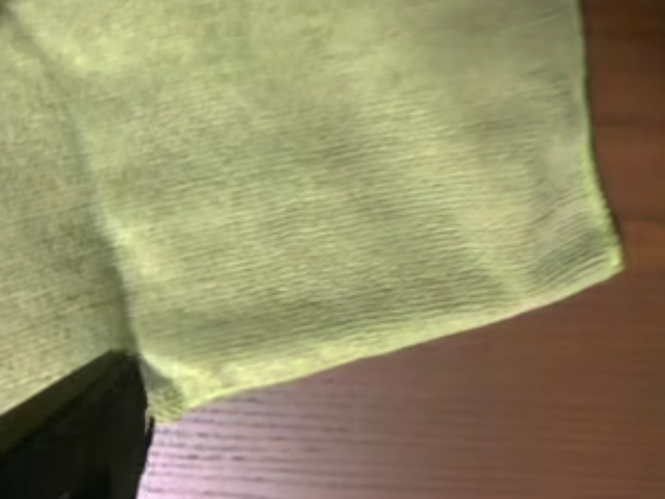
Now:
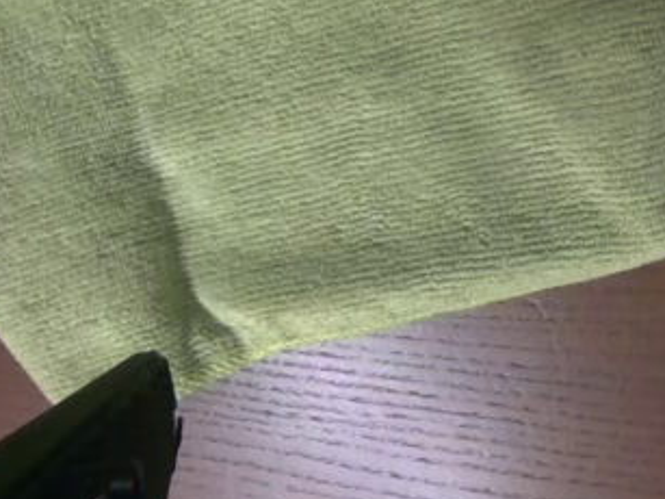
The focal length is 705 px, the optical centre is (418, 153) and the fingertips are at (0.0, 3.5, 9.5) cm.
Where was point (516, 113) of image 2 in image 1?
[428, 202]
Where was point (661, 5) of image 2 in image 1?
[540, 132]
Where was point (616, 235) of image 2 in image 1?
[501, 293]
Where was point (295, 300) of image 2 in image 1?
[241, 351]
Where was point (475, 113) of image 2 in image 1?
[396, 200]
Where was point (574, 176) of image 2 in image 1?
[471, 249]
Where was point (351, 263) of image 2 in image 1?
[291, 319]
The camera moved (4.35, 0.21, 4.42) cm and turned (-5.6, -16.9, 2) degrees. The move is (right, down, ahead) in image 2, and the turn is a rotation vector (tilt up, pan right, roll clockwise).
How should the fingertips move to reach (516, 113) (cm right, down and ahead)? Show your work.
In image 1: (428, 202)
Lens distortion: small
Without the rotation = (428, 202) rotated by (5.6, 16.9, -2) degrees = (644, 129)
Shift in x = 644 − 516 = 128 px
Pixels from centre = 644 − 418 = 226 px
Depth = (focal length × move right − pixels from centre × move ahead) ÷ shift = (705 × 4.35 − 226 × 4.42) ÷ 128 = (3066.75 − 998.92) ÷ 128 = 2067.83 ÷ 128 = 16.2 cm
Right of the camera = (x − centre x) × depth ÷ focal length = (516 − 418) × 16.2 ÷ 705 = 2.3 cm
Down from the camera = (y − centre y) × depth ÷ focal length = (113 − 153) × 16.2 ÷ 705 = -0.9 cm
Offset = (right, down, depth) − fingertips = (2.3, -0.9, 16.2) − (0.0, 3.5, 9.5) = (2.3, -4.4, 6.7) cm
Between the fingers? no
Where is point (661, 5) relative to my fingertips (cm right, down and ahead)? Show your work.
In image 1: (540, 132)
Lens distortion: small
Without the rotation = (540, 132) rotated by (5.6, 16.9, -2) degrees = (773, 48)
Shift in x = 773 − 661 = 112 px
Pixels from centre = 773 − 418 = 355 px
Depth = (focal length × move right − pixels from centre × move ahead) ÷ shift = (705 × 4.35 − 355 × 4.42) ÷ 112 = (3066.75 − 1569.1) ÷ 112 = 1497.65 ÷ 112 = 13.4 cm
Right of the camera = (x − centre x) × depth ÷ focal length = (661 − 418) × 13.4 ÷ 705 = 4.6 cm
Down from the camera = (y − centre y) × depth ÷ focal length = (5 − 153) × 13.4 ÷ 705 = -2.8 cm
Offset = (right, down, depth) − fingertips = (4.6, -2.8, 13.4) − (0.0, 3.5, 9.5) = (4.6, -6.3, 3.9) cm
Between the fingers? no
